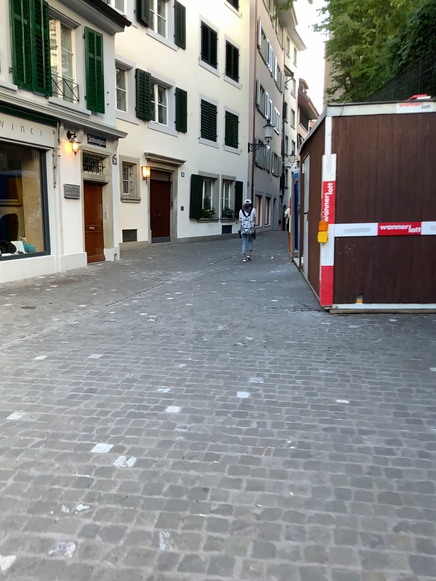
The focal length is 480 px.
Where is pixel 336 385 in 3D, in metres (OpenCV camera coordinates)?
(0.85, 0.72, 3.44)

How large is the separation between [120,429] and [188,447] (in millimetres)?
481

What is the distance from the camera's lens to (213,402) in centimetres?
323

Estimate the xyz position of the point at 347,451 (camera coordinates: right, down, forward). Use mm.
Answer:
(679, 874, 2518)

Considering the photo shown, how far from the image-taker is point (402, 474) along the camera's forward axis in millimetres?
2295

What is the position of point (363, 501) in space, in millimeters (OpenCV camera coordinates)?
(633, 941, 2090)

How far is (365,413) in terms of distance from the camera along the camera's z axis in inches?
117

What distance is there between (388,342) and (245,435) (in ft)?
7.53

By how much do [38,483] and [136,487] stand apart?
1.56ft

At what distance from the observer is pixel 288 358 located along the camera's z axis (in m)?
4.10

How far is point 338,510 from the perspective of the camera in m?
2.03

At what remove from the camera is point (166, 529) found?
193 centimetres

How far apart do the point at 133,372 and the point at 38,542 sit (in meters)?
2.02

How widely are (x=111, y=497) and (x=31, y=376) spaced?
190 cm

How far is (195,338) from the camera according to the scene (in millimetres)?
4824

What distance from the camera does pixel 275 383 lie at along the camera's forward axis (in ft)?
11.6

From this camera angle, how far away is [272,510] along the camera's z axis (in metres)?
2.04
